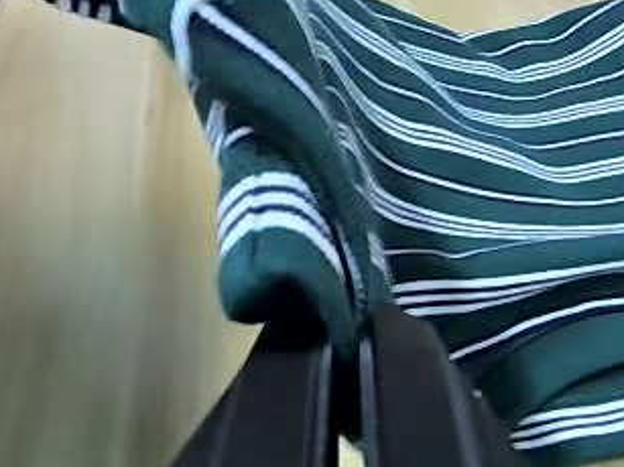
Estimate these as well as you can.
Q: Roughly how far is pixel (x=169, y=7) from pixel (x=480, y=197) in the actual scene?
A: about 4.9 inches
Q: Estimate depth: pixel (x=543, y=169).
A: about 8.3 inches
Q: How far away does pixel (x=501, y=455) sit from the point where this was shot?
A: about 2.6 inches
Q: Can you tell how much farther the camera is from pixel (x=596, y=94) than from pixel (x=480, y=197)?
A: about 1.8 inches
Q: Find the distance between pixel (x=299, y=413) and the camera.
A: about 2.7 inches
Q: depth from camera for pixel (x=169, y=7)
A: about 4.1 inches
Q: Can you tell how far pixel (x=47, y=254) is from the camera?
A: about 9.0 inches
